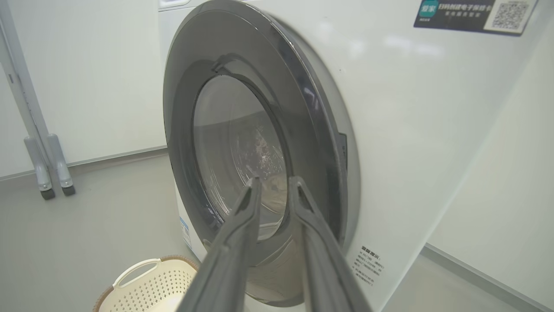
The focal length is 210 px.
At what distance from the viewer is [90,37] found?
912 millimetres

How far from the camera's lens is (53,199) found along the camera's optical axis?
911 millimetres

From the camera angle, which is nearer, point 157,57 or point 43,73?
point 43,73

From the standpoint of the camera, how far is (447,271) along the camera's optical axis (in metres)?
0.77

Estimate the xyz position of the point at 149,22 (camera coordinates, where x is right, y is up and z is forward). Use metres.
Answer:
(-0.627, 0.665, 1.035)

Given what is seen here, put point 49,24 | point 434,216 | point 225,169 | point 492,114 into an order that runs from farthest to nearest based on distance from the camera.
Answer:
point 49,24
point 225,169
point 434,216
point 492,114

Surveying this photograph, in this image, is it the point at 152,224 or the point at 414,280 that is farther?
the point at 152,224

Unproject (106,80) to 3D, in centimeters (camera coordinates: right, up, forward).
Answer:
(-82.4, 37.0, 101.6)

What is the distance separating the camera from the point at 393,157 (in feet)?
0.63

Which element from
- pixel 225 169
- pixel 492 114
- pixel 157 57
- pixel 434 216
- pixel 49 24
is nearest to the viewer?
pixel 492 114

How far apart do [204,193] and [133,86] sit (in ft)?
3.13

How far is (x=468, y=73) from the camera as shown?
0.14 metres

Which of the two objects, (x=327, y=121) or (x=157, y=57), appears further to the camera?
(x=157, y=57)

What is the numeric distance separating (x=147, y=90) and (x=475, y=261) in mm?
1619

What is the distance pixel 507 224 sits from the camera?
0.61 metres

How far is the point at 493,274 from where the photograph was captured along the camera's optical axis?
0.67 meters

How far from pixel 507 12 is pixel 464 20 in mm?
22

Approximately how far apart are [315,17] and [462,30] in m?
0.12

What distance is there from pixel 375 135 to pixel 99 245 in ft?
3.14

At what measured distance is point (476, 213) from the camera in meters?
0.66

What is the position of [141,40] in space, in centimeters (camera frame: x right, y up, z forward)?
(-67.1, 57.7, 104.3)

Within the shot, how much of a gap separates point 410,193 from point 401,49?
0.396 ft

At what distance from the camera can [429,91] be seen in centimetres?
15.7
